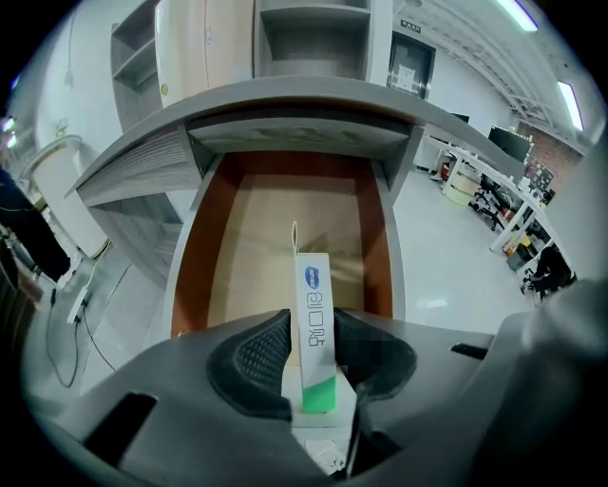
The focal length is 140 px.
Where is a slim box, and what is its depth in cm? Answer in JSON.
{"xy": [315, 286], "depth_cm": 9.2}
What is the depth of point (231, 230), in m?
0.17
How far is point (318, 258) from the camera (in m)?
0.10
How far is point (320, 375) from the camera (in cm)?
7.2
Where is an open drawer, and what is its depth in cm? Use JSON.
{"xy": [250, 228], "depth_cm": 17.1}
